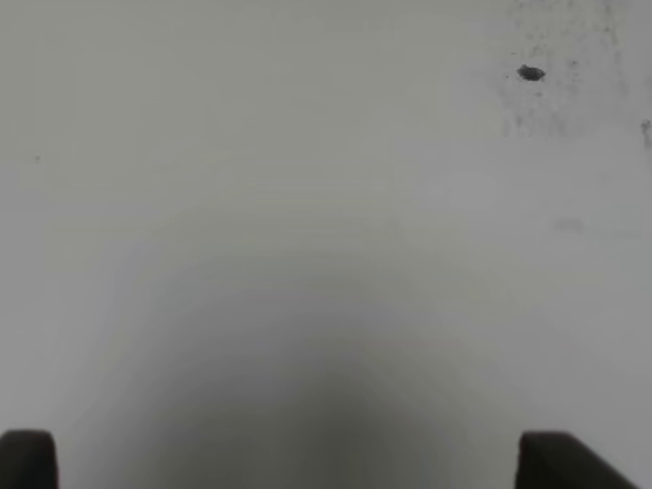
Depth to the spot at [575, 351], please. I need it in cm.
35.5
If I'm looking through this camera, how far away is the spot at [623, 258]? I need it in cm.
37.9
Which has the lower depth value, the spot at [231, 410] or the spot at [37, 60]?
spot at [231, 410]
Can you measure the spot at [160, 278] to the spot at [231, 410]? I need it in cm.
5.7
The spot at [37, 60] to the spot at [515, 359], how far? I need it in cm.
22.4
